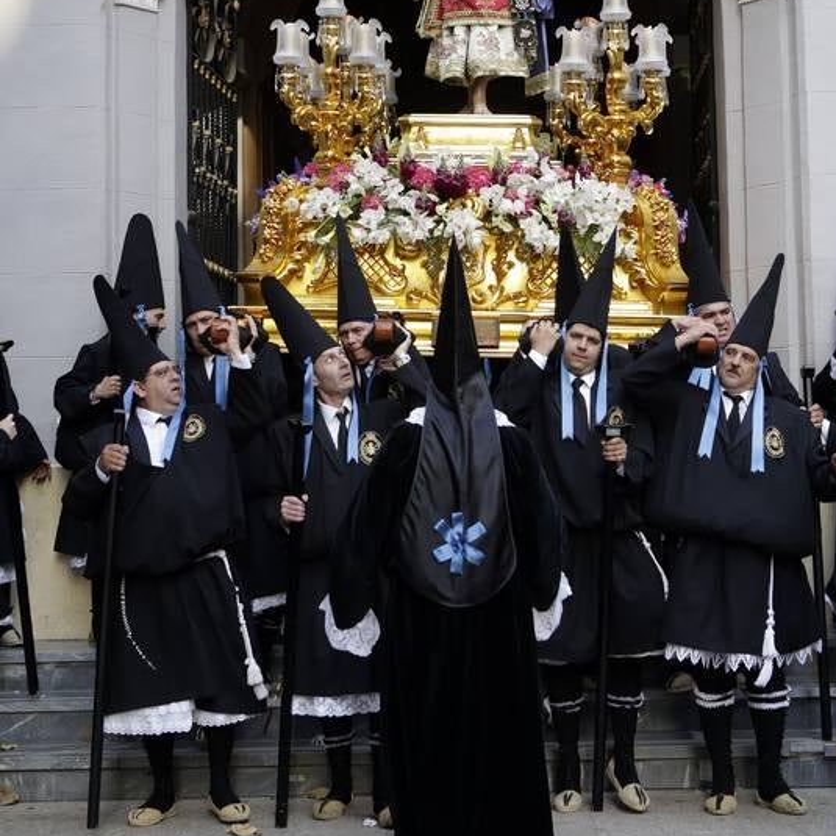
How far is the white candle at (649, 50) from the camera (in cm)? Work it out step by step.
Edge pixels: (660, 24), (661, 77)
True size: about 31.3 cm
Size in pixels = sqrt((661 - 660)^2 + (77 - 24)^2) = 53 px
Focal length: about 1870 px
Depth = focal length * true size / size in pixels = 1870 * 31.3 / 53 = 1104.4 cm
